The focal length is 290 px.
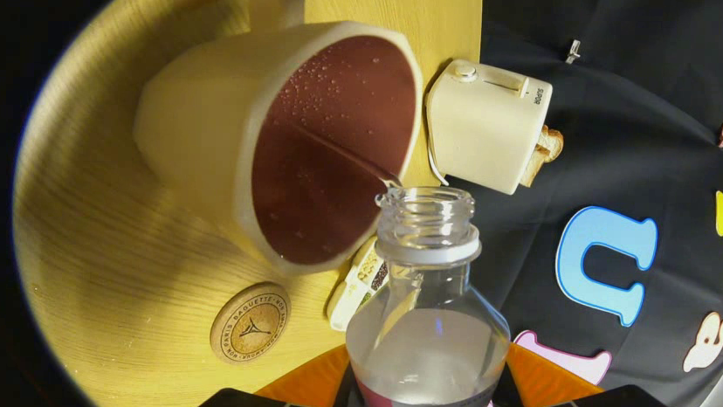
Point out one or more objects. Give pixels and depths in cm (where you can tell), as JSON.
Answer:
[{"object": "wooden table", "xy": [102, 244]}, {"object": "small white packet", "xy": [357, 288], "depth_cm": 35.4}, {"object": "cream toaster", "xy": [488, 124], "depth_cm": 31.5}, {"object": "round cork coaster", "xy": [251, 323], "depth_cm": 21.2}, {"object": "cream cup", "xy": [277, 144]}, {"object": "clear plastic bottle", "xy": [427, 332]}]

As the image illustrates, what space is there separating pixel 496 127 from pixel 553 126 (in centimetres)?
53.5

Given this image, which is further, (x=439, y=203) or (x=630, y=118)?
(x=630, y=118)

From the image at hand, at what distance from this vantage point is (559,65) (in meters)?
0.683

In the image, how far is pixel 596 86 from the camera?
63.3 cm

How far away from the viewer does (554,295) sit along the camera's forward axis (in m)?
0.510

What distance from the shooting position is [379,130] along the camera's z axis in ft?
0.362

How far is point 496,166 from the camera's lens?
38.1 cm

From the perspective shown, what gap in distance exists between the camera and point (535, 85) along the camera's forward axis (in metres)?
0.296

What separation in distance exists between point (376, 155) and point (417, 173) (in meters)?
0.373

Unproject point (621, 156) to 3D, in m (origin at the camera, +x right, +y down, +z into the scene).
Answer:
(0.726, -0.177, 0.561)

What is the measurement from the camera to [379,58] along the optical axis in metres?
0.079

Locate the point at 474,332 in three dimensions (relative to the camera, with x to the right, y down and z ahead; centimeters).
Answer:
(3.7, 5.1, 8.3)

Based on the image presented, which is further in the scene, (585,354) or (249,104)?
(585,354)

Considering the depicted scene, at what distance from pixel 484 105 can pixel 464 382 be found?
33.5 cm

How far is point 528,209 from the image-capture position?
23.77 inches

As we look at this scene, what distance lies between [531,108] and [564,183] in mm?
447

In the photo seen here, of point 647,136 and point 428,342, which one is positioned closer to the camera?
point 428,342
